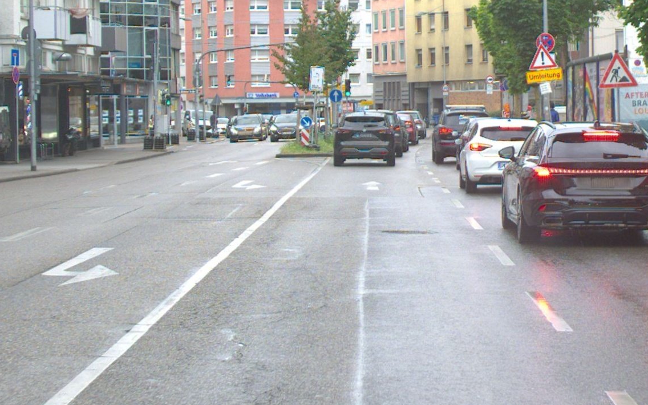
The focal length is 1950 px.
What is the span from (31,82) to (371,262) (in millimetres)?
50629

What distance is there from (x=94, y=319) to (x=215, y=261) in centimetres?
580

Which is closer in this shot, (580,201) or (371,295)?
(371,295)

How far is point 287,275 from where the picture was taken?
1951cm

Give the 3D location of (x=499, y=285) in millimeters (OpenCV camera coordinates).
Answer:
(1630, 765, 18082)

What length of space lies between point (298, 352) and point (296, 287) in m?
4.68

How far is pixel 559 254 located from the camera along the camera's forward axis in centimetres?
2216

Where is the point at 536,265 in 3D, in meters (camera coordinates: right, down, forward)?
(2.20, 0.65, 20.28)

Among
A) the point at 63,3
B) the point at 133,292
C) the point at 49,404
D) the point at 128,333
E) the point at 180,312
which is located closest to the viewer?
the point at 49,404

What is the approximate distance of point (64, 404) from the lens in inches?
414

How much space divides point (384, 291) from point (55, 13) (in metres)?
57.2

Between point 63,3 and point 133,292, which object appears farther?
point 63,3

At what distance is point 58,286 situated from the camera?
17.7 meters

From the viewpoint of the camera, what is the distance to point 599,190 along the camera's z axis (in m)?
21.6

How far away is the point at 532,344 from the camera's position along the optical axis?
13.4 m

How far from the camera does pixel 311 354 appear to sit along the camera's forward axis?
12957mm

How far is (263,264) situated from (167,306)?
467cm

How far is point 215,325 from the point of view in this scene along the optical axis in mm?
14500

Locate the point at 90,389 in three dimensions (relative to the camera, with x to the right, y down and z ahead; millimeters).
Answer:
(-1315, 1045, 11096)

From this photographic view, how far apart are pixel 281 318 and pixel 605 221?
7.78 meters

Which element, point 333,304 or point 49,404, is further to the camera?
point 333,304

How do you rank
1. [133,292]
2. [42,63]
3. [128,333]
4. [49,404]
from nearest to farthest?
[49,404] < [128,333] < [133,292] < [42,63]

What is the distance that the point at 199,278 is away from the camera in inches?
722
